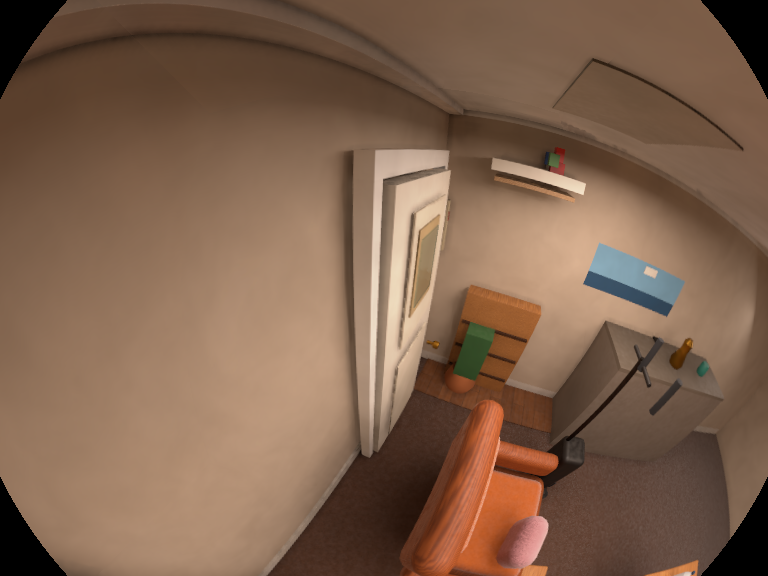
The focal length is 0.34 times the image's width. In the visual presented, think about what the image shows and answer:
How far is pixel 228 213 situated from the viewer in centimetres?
47.7

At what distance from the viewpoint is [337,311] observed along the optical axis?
1.05 metres

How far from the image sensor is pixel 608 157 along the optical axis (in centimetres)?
121.4

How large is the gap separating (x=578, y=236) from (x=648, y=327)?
1.27 m

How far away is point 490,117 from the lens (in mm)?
1530

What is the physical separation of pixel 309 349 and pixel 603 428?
8.776 ft

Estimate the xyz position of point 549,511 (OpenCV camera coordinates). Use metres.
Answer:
(1.480, 1.998, 1.335)

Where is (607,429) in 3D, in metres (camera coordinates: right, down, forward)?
(2.129, 1.348, 1.529)

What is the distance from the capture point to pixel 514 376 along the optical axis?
2536 mm

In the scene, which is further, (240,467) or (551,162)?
(551,162)

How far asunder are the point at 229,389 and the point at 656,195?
2784 mm

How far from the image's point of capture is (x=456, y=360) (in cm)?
261.6

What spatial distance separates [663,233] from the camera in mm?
1168

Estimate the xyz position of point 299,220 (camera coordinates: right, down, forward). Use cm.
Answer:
(-24.2, -19.4, 69.6)

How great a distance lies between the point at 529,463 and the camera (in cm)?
128.4

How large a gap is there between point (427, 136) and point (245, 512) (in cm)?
221.6

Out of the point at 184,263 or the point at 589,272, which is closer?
the point at 184,263

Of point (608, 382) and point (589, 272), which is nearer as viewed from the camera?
point (608, 382)

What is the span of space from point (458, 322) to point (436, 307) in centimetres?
27.8

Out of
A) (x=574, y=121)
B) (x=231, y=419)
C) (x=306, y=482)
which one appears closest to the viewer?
(x=231, y=419)

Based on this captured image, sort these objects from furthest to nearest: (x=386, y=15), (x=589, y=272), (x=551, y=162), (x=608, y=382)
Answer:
(x=589, y=272)
(x=608, y=382)
(x=551, y=162)
(x=386, y=15)

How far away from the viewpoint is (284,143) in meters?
0.55

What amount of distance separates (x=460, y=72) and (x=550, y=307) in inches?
80.30
